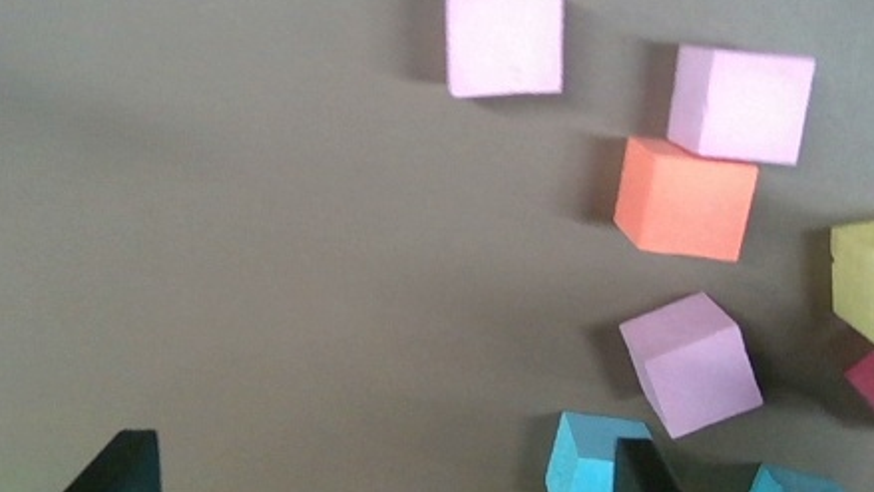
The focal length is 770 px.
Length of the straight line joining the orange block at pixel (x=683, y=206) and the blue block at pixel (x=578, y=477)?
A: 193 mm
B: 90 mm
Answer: A
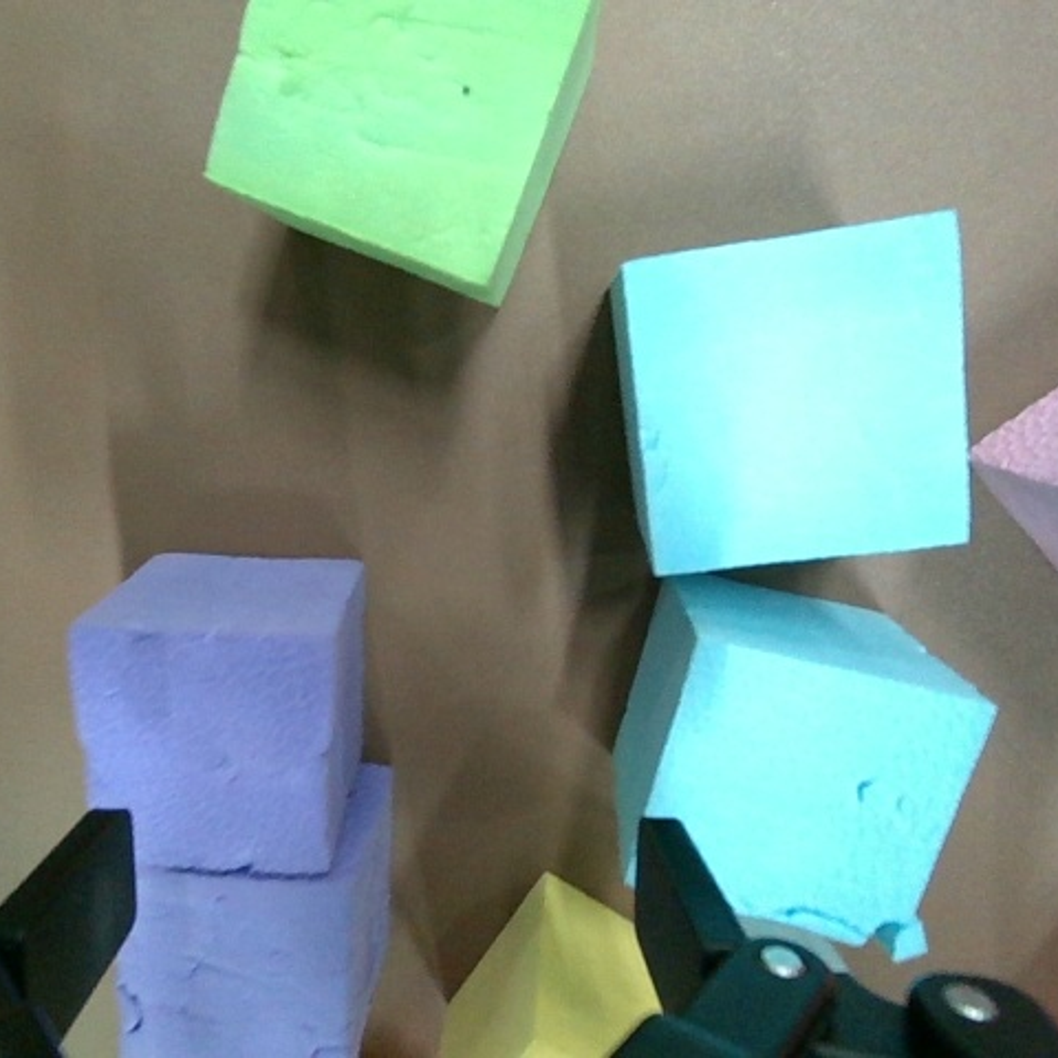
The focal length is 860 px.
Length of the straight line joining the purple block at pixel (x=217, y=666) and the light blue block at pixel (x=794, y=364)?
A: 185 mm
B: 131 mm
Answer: B
